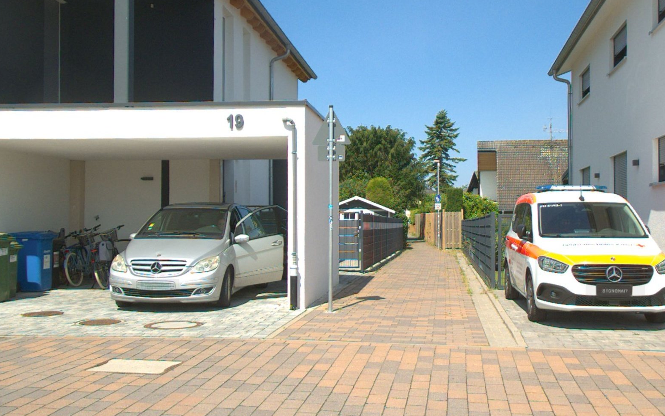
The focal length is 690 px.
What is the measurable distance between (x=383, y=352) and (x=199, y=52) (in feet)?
32.9

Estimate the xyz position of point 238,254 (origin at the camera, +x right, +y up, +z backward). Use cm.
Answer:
(-151, -71, -1116)

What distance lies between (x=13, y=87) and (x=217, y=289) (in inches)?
247

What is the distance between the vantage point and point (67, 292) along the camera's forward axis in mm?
12945

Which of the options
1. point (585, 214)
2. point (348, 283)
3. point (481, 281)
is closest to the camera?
point (585, 214)

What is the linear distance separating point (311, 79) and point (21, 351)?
747 inches

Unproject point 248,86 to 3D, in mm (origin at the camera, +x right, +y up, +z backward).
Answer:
(-2215, 3057, -18260)

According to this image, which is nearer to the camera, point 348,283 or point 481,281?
point 348,283

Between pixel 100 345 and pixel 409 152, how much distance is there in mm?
39809

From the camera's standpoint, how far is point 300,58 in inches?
865

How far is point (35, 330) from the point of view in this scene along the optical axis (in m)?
8.85

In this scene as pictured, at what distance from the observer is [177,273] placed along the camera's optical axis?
10.1 m

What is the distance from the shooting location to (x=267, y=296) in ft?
39.6

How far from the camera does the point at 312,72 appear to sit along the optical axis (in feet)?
79.3

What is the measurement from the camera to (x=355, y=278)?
53.2 ft

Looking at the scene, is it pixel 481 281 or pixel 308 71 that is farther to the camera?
pixel 308 71

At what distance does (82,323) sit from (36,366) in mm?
2749

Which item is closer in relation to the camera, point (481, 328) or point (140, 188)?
point (481, 328)

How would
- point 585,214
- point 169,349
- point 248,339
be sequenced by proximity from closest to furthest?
point 169,349, point 248,339, point 585,214

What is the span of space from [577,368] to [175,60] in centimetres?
1147

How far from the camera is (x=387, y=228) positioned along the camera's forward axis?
84.0 feet

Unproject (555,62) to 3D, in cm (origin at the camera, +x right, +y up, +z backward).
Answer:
(657, 408, -2008)

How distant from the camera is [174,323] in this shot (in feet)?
30.4
